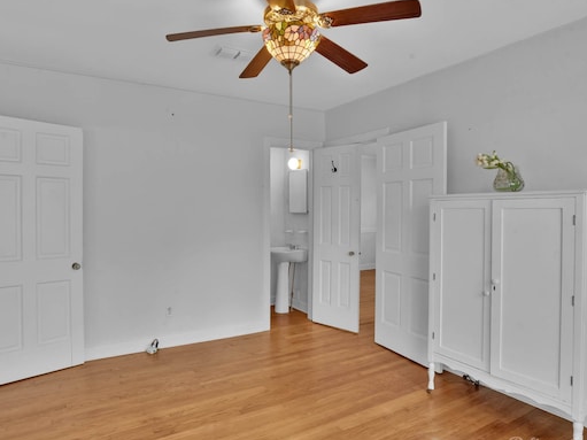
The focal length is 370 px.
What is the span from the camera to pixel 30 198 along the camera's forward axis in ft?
9.92

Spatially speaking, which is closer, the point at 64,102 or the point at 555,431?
the point at 555,431

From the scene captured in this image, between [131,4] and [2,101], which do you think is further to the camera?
[2,101]

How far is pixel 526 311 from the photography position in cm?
256

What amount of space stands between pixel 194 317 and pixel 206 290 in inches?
12.4

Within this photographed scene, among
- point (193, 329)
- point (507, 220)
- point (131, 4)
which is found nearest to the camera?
point (131, 4)

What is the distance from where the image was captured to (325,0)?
7.37 ft

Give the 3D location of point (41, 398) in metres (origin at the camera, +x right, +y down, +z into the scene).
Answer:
(-1.92, 1.35, 2.74)

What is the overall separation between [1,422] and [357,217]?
3602 millimetres

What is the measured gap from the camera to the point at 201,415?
2597 mm

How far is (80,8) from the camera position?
2261mm

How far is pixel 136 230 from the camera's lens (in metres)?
3.66

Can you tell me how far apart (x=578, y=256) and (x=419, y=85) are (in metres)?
2.10

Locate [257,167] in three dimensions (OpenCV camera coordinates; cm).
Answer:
(-43, -63, 439)

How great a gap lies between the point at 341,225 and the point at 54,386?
322 cm

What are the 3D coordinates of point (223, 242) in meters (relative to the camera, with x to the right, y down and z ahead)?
(-0.80, 0.26, 4.18)

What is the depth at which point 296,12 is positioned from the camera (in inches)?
70.8

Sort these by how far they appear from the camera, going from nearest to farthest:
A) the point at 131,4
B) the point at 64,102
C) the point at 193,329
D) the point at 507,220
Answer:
1. the point at 131,4
2. the point at 507,220
3. the point at 64,102
4. the point at 193,329

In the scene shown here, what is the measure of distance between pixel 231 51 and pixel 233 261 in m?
2.26

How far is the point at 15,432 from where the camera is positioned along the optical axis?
230 centimetres

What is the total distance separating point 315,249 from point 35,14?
11.7 ft

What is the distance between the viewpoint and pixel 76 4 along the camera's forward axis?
221 centimetres

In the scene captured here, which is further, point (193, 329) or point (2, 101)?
point (193, 329)
